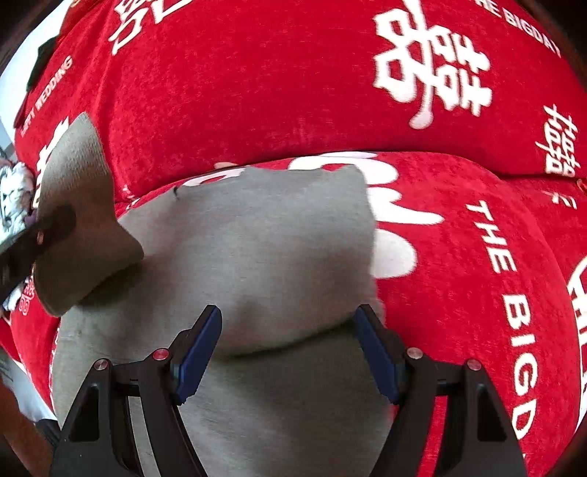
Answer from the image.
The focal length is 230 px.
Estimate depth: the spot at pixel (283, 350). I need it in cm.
13.2
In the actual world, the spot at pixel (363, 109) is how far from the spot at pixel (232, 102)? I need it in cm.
17.1
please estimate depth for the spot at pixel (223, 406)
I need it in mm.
115
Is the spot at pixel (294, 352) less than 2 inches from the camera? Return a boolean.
False
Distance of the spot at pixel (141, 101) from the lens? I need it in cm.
24.5
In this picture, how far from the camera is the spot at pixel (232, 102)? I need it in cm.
24.8
